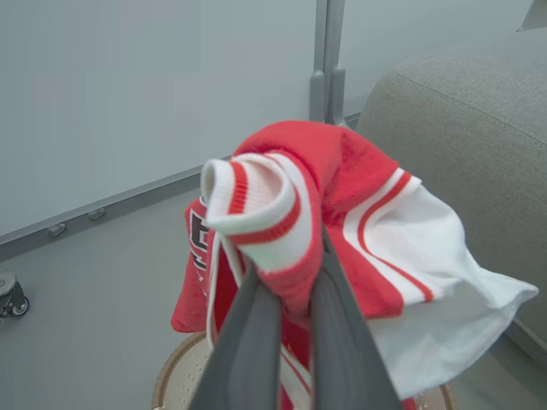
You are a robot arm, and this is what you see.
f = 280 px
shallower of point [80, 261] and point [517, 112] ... Point [517, 112]
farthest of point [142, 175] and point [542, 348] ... Point [142, 175]
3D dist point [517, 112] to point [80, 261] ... 79.1 cm
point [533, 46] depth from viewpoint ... 41.1 cm
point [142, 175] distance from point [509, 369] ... 75.9 cm
